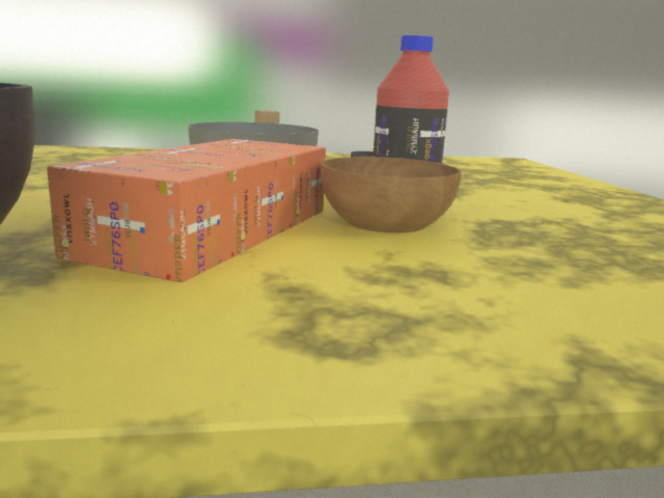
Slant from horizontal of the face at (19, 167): 77°
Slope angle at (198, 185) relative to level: 89°
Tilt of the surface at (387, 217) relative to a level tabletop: 55°
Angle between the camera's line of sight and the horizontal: 16°
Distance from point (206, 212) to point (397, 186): 151 mm
